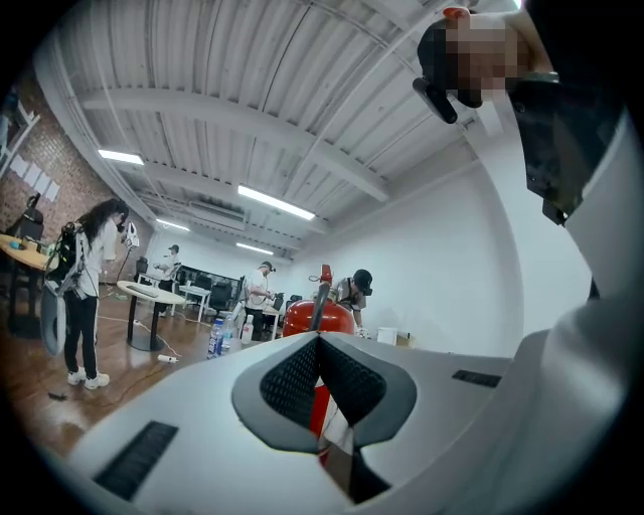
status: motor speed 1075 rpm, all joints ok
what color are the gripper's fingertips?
dark gray or black
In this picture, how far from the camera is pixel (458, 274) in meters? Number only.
1.26
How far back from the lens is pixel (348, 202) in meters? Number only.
2.91
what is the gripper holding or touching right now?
looks like part of a red fire extinguisher
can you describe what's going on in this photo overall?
it's a fisheye view of a big room with a white corrugated ceiling, strip lights, white walls and a brick wall on the left. several people are standing around at tables, some wearing caps and one with a backpack-like rig. a red fire extinguisher sits just past the gripper, with some bottles next to it.
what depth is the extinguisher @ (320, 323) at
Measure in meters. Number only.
0.20
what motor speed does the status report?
1075 rpm
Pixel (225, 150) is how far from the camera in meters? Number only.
1.82
